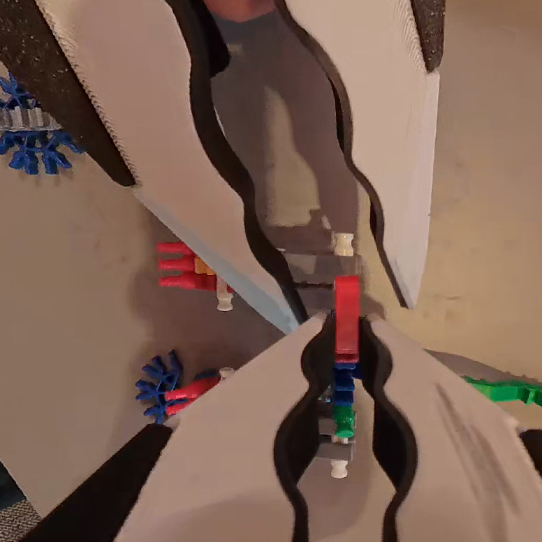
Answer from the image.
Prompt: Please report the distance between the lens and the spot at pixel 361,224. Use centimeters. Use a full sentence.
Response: From the lens, the spot at pixel 361,224 is about 24.6 centimeters away.

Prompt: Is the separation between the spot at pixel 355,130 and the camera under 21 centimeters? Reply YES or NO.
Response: YES

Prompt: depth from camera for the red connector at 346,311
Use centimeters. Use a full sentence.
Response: In this image, the depth of the red connector at 346,311 is roughly 14.6 centimeters.

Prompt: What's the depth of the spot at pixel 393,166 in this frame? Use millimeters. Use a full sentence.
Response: The spot at pixel 393,166 appears at a camera distance of 138 millimeters.

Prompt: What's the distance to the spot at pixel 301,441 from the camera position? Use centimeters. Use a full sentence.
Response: The camera is separated from the spot at pixel 301,441 by 9.7 centimeters.

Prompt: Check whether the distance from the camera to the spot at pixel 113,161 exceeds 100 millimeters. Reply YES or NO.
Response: YES

